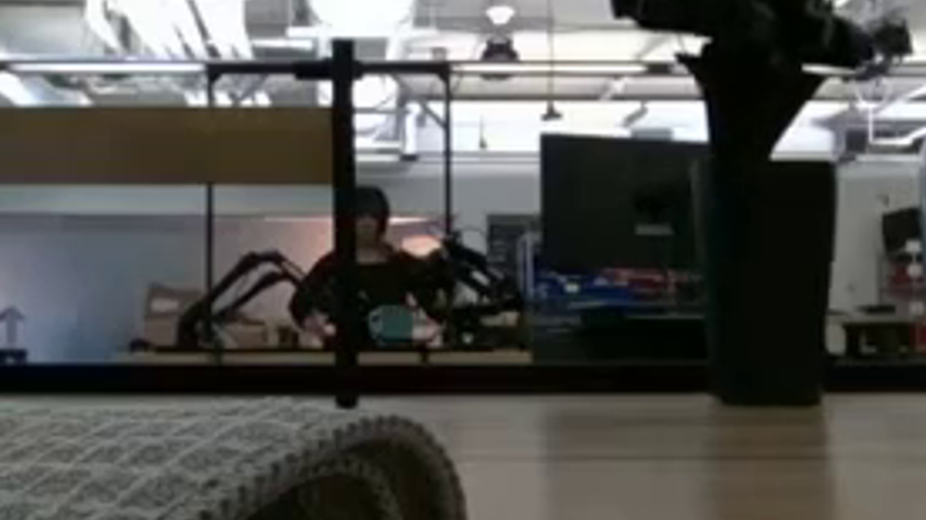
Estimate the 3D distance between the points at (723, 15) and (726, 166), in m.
0.111
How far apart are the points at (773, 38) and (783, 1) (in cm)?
4.5
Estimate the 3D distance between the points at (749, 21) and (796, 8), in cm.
6.7
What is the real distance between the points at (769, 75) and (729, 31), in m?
0.066
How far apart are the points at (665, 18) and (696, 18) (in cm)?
1.4
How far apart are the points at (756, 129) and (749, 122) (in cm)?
0.5
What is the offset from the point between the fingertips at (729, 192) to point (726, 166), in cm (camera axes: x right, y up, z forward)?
-0.5, 1.4, -1.0
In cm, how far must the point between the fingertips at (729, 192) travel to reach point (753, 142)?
3.5
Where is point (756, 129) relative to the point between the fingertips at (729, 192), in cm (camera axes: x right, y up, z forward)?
0.4, 3.1, -2.7
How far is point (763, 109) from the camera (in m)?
0.547
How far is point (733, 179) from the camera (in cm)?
57.1
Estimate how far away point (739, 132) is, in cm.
56.0
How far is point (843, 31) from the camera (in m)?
0.591
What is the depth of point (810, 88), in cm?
56.5
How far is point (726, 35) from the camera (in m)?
0.484
